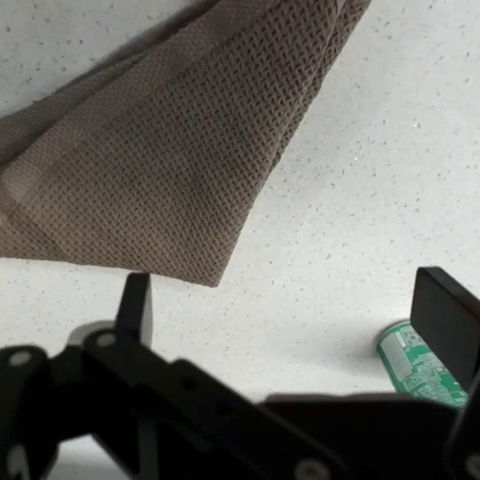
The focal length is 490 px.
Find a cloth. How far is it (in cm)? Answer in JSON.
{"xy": [161, 166], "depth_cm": 31.4}
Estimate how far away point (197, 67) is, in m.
0.275
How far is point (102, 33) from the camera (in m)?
0.268
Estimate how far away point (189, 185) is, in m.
0.318
